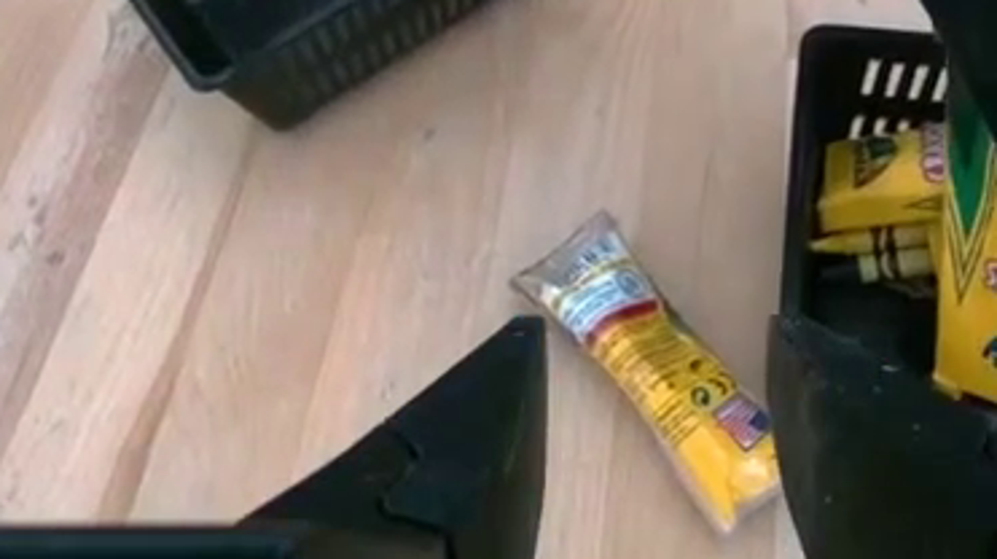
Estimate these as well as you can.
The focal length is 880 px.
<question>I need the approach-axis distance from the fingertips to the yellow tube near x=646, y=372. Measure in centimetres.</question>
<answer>11.1 cm</answer>
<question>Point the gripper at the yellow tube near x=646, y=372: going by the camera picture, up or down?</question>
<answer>Down</answer>
